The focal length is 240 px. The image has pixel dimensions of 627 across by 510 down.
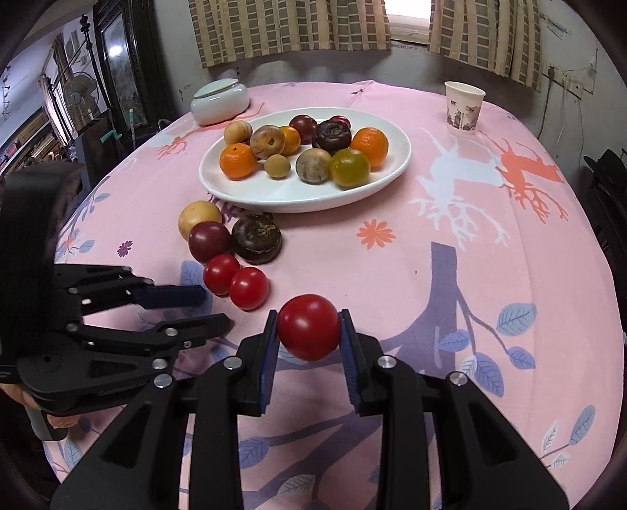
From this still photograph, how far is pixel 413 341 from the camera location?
0.14 metres

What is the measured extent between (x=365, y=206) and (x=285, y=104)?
35.4cm

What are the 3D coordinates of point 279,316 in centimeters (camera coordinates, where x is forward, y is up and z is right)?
(11.4, -2.9, -1.5)

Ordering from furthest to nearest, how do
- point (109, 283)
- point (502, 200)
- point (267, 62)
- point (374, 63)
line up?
point (267, 62), point (374, 63), point (502, 200), point (109, 283)

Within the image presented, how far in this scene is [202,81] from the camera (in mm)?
1027

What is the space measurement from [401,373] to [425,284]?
11.5 cm

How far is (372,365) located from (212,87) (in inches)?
22.56

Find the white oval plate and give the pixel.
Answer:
[396,167]

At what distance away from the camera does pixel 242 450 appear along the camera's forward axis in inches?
4.34

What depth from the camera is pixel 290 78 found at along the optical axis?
92.0 centimetres

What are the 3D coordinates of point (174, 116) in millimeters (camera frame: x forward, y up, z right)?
(1181, 900, -873)

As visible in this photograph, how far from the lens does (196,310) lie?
178 millimetres

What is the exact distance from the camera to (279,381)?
0.14 m

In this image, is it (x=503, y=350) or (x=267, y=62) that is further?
(x=267, y=62)

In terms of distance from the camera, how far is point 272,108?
0.43m

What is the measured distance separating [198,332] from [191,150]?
36.1 centimetres

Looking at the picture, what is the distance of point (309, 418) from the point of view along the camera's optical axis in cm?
12.3

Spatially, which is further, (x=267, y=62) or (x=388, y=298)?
(x=267, y=62)

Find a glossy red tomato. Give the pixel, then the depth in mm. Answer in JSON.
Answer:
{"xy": [310, 328], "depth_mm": 105}
